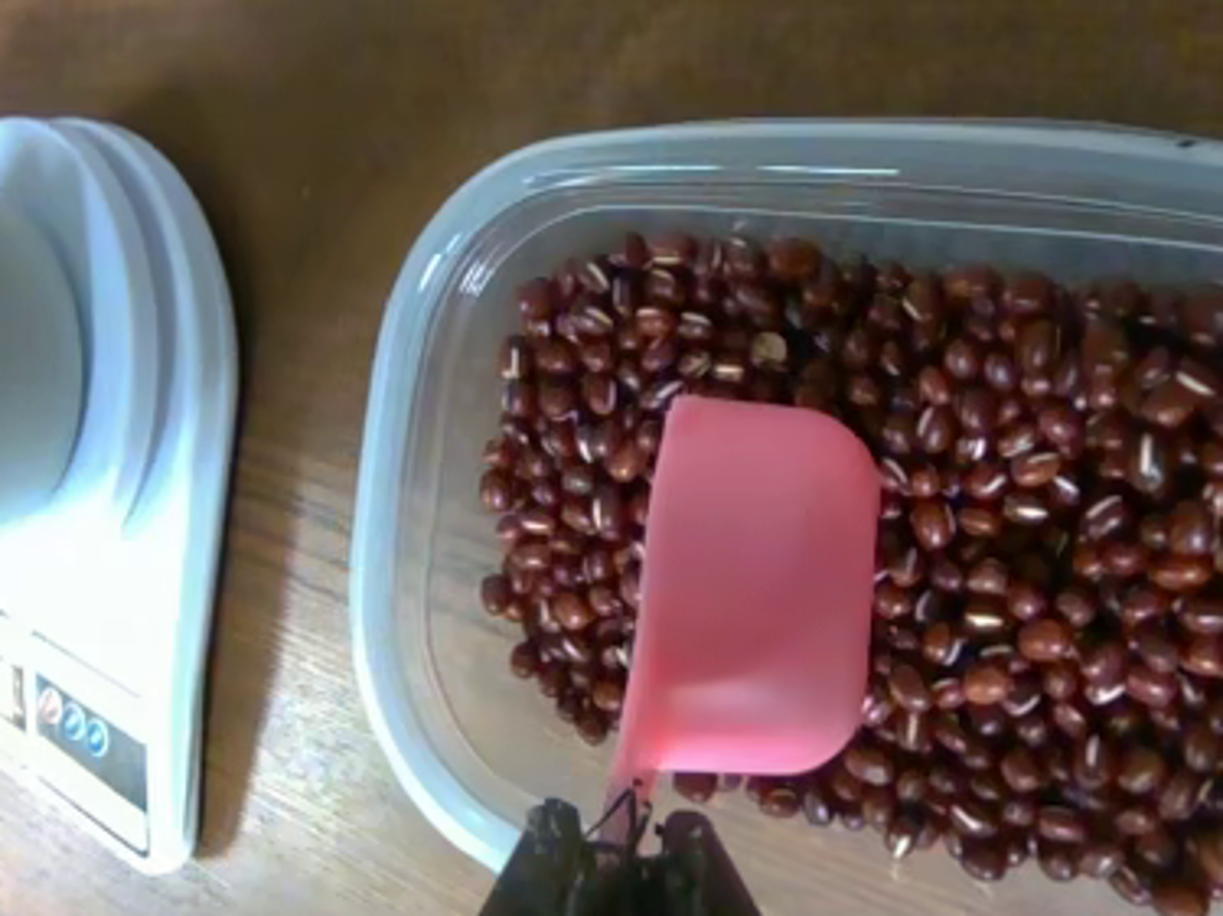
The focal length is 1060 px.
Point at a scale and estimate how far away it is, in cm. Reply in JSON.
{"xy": [73, 594], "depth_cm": 32.6}
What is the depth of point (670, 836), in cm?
8.5
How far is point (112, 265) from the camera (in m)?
0.29
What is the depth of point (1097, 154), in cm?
11.7
